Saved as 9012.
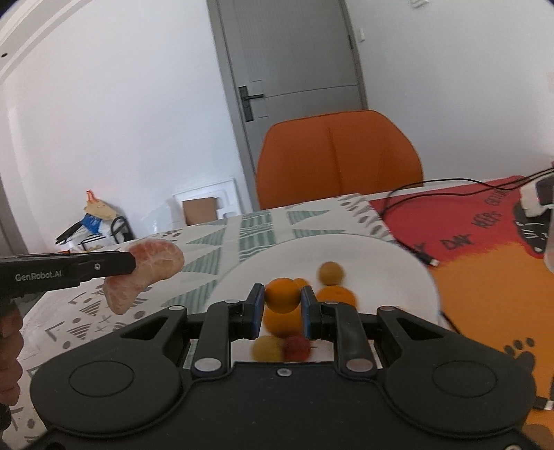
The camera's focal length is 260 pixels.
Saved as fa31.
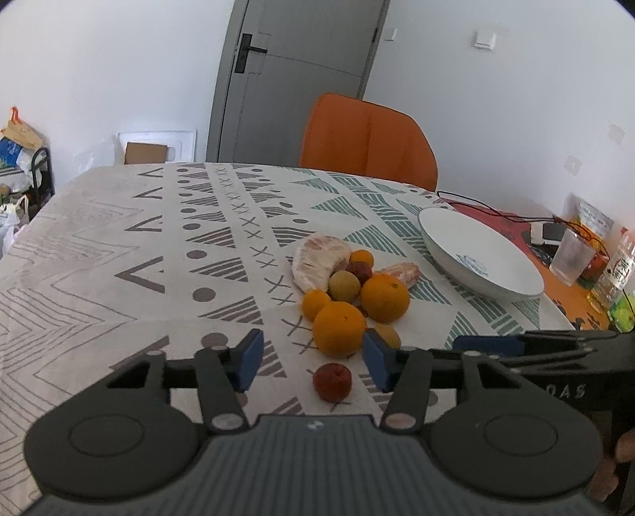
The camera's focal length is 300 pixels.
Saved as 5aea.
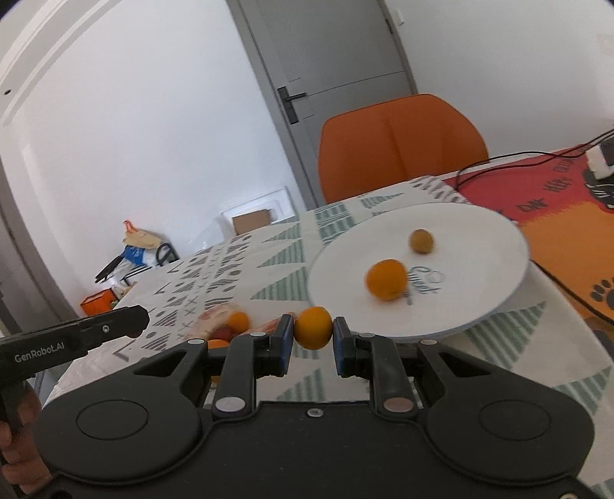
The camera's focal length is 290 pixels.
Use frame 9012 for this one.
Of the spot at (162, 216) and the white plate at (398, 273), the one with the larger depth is the spot at (162, 216).
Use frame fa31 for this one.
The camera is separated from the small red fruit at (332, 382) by 167 millimeters.
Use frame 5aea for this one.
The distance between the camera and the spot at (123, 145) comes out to 1542 millimeters.
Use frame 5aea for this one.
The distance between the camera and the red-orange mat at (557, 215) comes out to 269 millimeters.
